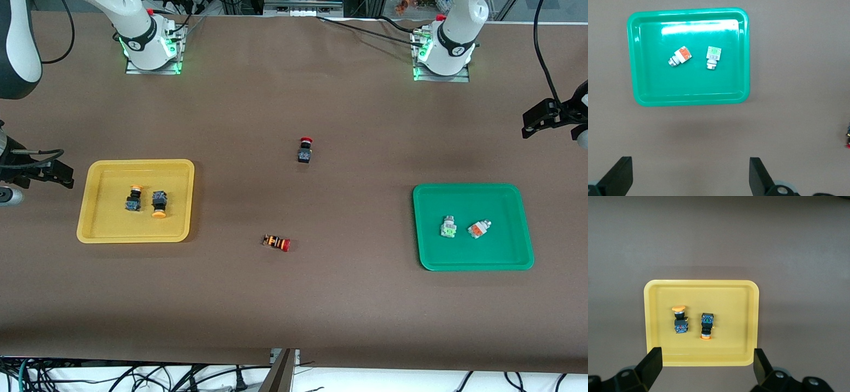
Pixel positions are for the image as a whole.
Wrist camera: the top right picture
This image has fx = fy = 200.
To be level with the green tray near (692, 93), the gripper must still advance 43 cm.
